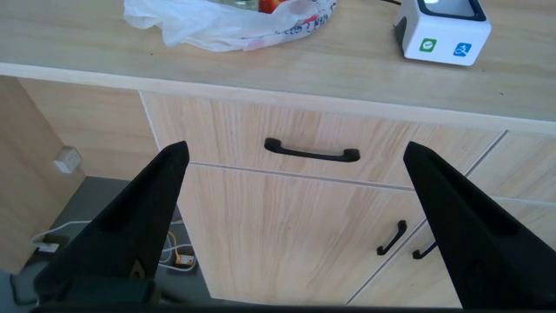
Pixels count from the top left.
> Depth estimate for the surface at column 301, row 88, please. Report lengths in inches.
Roughly 12.9 in.
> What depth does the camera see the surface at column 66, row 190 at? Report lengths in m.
Roughly 1.232 m.
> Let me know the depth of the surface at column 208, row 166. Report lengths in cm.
Roughly 42.6 cm.
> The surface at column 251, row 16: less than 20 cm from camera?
No.
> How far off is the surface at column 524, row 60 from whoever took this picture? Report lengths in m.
Roughly 0.407 m.
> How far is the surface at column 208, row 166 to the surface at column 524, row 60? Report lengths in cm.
Roughly 46.9 cm.
